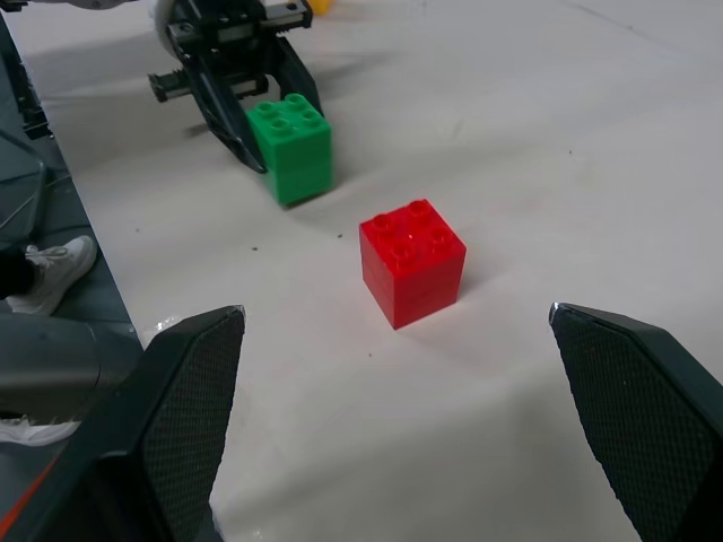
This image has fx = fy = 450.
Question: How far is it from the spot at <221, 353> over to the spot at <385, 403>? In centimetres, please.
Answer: 8.9 cm

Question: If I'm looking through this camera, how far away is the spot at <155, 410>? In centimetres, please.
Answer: 5.9 cm

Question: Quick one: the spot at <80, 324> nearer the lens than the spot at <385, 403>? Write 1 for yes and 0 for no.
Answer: 0

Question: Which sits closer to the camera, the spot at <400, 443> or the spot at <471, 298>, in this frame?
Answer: The spot at <400, 443>

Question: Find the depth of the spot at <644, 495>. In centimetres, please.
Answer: 7.0 cm

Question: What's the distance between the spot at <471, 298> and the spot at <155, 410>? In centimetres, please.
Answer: 14.8 cm

